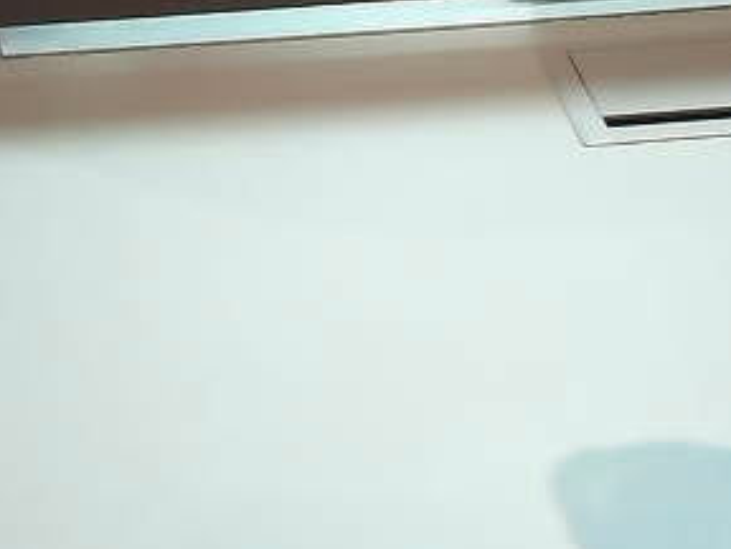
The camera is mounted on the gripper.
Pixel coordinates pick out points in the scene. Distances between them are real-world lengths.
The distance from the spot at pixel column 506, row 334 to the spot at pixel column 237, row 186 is 15.7 centimeters.
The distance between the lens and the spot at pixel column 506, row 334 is 39.5 centimeters.
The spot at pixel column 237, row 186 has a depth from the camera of 49.8 centimeters.
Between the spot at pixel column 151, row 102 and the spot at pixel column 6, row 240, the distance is 13.3 centimeters.
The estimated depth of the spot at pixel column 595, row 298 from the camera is 41.0 centimeters.
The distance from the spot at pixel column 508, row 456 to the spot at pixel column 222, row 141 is 24.8 centimeters.
